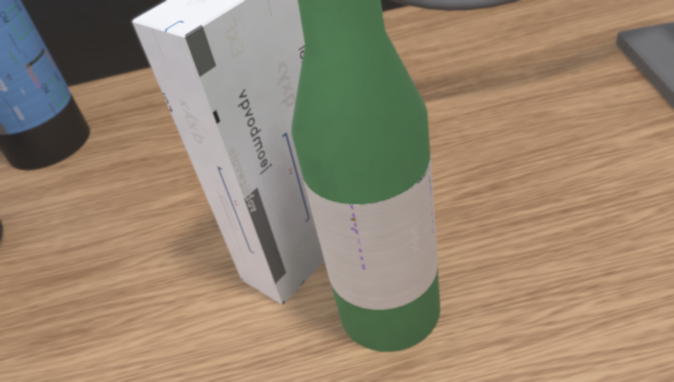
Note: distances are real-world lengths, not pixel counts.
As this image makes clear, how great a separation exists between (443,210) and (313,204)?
0.155m

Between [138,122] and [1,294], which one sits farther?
[138,122]

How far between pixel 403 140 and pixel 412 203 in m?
0.035

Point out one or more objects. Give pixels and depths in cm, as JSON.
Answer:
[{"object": "box", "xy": [241, 126], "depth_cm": 28.1}]

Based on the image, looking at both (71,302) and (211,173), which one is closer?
(211,173)

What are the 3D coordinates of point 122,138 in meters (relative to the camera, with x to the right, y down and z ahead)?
(-0.195, -0.048, 0.529)

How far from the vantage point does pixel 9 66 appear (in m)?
0.455

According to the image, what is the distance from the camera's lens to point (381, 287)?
287 mm

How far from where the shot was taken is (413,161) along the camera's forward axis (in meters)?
0.245

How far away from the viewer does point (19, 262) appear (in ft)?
1.405

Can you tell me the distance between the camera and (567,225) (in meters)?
0.372

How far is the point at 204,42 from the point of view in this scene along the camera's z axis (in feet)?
0.812

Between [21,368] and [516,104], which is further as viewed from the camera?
[516,104]

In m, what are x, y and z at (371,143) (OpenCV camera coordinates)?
(0.014, -0.019, 0.230)

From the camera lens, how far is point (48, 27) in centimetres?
68.0

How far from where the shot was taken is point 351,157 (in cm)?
23.3

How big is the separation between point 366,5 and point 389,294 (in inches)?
5.66

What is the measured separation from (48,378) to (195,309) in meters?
0.093
